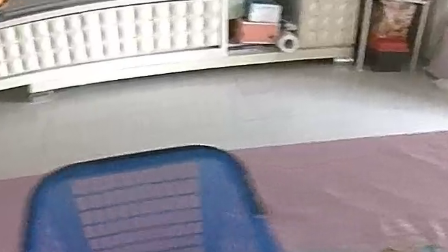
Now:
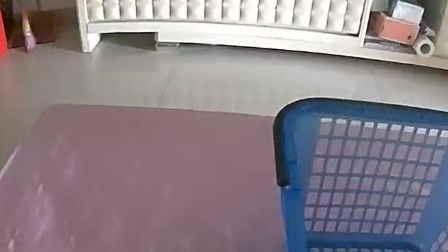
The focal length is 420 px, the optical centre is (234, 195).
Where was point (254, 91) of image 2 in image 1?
[132, 121]
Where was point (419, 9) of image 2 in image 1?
[276, 7]
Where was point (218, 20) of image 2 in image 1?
[84, 61]
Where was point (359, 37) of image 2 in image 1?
[221, 47]
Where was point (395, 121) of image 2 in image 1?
[144, 166]
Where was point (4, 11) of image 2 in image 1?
out of view
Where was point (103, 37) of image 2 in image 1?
out of view
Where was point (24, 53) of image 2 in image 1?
out of view
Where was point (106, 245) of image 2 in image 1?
out of view
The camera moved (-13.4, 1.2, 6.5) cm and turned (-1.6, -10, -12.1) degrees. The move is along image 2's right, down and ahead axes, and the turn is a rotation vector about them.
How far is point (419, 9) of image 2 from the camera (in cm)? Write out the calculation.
Match in image 1: (276, 7)
Lens distortion: too large to triangulate
Depth ≈ 142.3 cm
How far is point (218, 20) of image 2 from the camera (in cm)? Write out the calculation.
Match in image 1: (84, 61)
Lens distortion: too large to triangulate
Depth ≈ 150.5 cm
